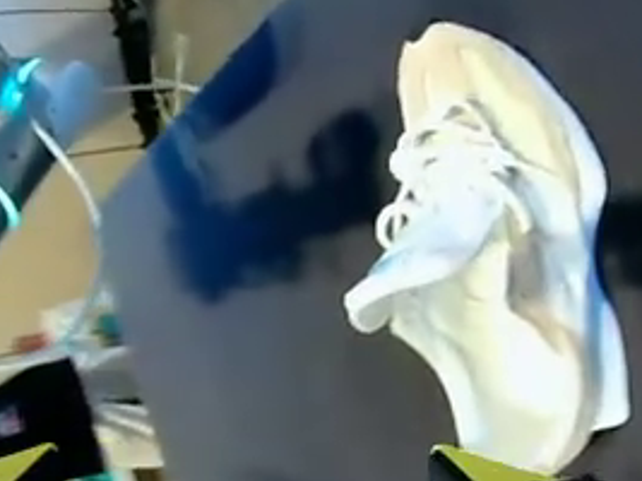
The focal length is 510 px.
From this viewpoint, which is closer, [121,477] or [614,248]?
[614,248]

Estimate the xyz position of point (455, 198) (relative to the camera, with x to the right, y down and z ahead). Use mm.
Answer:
(65, -20, 239)

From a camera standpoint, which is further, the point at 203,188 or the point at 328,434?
the point at 203,188

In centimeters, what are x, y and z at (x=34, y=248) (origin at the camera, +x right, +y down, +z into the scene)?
(-119.9, 2.8, 190.2)

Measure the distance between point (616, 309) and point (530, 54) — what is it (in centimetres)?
17.2

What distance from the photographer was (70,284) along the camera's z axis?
198.5 centimetres

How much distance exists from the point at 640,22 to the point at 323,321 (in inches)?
15.32

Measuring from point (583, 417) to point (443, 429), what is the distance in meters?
0.183

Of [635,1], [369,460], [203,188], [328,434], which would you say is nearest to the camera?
[635,1]

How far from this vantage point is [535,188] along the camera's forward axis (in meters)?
0.261

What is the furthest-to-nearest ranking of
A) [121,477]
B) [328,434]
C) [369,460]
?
[121,477] > [328,434] > [369,460]

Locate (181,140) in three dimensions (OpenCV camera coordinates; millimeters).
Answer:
(-185, -135, 655)

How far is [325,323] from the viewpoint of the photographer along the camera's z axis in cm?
50.4

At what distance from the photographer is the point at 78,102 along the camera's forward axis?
0.559 metres

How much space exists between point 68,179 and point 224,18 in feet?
3.216

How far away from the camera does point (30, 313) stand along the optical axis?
72.85 inches

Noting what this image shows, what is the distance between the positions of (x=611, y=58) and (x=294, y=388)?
463 millimetres

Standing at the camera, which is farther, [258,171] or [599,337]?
[258,171]

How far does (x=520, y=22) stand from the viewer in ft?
0.984

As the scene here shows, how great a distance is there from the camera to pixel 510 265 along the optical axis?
227mm

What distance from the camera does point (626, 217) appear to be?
275 mm

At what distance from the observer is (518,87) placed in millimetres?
269

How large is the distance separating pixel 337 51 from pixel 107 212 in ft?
2.210
